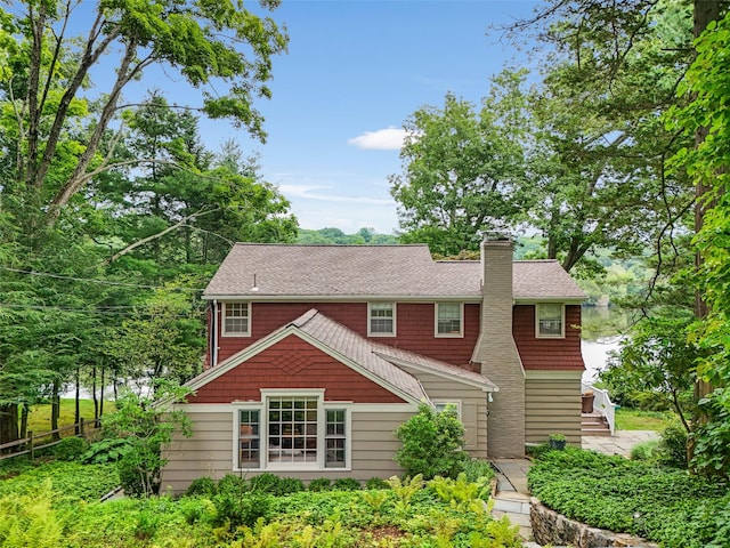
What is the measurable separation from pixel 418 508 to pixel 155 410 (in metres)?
6.45

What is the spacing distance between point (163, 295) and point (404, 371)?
10131mm

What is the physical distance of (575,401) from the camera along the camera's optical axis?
15.7 metres

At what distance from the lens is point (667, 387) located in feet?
25.1

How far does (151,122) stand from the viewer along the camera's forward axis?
2469cm

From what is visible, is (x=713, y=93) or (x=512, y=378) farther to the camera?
(x=512, y=378)

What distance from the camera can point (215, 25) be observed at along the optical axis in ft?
61.8

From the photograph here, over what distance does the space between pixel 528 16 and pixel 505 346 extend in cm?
938

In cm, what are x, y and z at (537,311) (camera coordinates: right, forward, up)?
(561, 1600, -120)

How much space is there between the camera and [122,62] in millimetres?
18219

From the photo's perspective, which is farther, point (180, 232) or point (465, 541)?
point (180, 232)

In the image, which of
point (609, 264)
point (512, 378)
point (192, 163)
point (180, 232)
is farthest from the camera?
point (609, 264)

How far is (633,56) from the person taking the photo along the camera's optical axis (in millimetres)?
15023

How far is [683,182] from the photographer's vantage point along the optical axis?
39.3ft

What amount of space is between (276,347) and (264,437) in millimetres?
1997

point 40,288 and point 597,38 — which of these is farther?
point 40,288

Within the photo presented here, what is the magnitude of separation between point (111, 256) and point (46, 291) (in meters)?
6.73

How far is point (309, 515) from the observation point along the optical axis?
256 inches

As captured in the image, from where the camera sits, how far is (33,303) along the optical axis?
13969 mm

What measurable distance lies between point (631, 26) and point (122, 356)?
16.7m

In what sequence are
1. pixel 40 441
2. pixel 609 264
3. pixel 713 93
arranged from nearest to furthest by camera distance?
1. pixel 713 93
2. pixel 40 441
3. pixel 609 264

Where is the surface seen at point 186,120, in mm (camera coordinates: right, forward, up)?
(-9555, 26375, 8212)

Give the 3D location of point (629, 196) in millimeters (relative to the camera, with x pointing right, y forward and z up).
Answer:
(7787, 14531, 2270)
